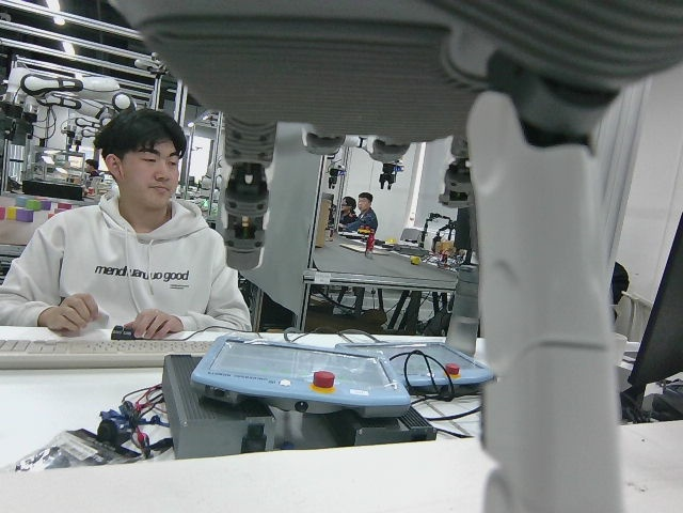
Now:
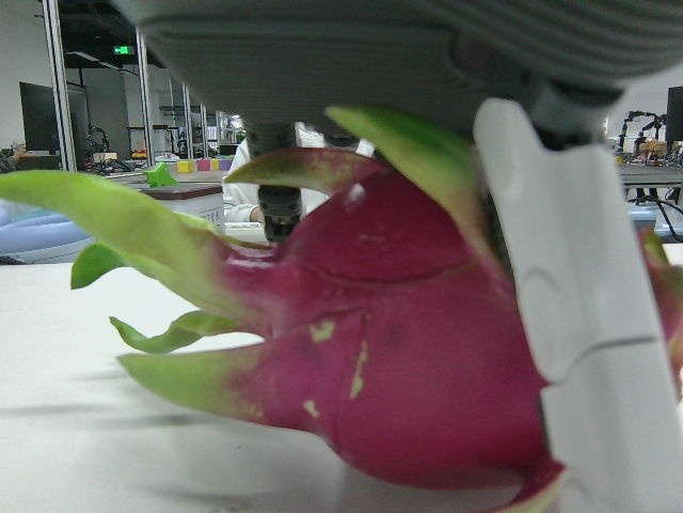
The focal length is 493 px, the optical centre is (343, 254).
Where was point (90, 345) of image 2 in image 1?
out of view
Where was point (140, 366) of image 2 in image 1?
out of view
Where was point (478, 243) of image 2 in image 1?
out of view
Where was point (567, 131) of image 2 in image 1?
on the gripper
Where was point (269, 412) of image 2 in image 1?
out of view
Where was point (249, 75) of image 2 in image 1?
on the gripper
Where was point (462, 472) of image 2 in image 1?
out of view
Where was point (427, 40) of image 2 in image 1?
on the gripper
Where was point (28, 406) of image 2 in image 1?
out of view
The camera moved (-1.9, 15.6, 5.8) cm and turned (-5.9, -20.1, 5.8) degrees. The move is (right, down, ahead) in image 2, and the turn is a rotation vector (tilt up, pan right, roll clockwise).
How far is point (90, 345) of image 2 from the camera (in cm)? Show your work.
Same point in image 1: out of view, so can't triangulate
Depth by eye ≈ 24.6 cm
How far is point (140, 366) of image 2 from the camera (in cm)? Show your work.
Same point in image 1: out of view, so can't triangulate
Depth by eye ≈ 12.6 cm
